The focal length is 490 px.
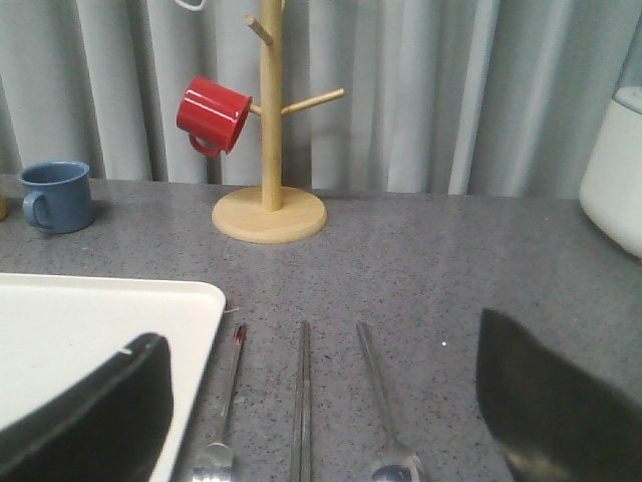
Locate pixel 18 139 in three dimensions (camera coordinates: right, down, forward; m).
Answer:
(-0.446, -0.134, 0.743)

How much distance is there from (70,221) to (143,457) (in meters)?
0.548

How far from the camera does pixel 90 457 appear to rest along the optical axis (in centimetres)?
8.0

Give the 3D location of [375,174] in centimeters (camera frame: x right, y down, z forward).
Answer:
(8.6, -8.2, 73.1)

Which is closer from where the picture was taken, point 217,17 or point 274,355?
point 274,355

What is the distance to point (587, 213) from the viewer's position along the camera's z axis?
63.6 centimetres

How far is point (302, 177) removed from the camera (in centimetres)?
74.1

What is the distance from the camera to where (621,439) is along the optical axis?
6.8cm

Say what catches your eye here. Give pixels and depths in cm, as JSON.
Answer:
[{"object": "chopsticks", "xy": [302, 397], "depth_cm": 38.0}, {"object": "white vessel", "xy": [617, 171], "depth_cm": 57.0}, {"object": "spoon", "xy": [394, 461], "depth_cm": 33.5}, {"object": "fork", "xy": [229, 386], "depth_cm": 38.6}]

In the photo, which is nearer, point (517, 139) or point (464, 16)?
point (464, 16)

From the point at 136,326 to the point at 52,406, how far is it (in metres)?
0.382

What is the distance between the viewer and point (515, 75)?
26.30 inches

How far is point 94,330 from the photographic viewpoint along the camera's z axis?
436mm

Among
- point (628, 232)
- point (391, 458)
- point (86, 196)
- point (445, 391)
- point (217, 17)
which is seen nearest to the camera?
point (391, 458)

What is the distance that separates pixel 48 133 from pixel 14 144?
2.31 inches

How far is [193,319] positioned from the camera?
45.3 centimetres

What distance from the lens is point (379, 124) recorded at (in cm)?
69.8

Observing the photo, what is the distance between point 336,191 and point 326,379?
370 millimetres
